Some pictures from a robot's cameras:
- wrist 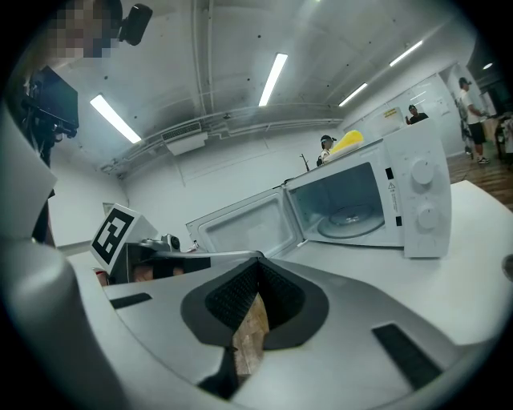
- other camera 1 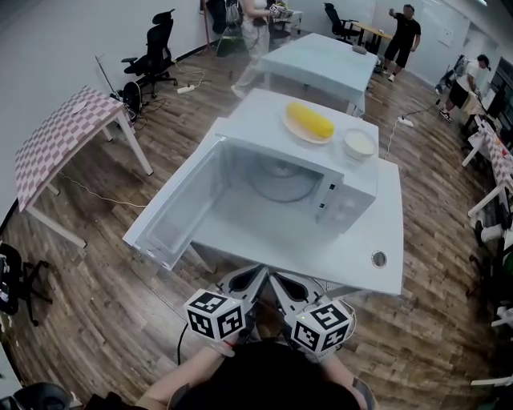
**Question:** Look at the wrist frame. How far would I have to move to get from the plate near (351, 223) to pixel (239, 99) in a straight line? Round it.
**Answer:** Approximately 367 cm.

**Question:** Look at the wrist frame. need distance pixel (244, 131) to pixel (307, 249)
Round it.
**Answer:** Approximately 349 cm.

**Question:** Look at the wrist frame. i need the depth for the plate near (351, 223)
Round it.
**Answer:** Approximately 33 cm.

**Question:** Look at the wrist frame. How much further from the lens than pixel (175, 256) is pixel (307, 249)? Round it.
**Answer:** Approximately 31 cm.

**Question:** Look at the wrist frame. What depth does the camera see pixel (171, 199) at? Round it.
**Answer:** Approximately 277 cm.

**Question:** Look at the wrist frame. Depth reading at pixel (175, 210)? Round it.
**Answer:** Approximately 276 cm.

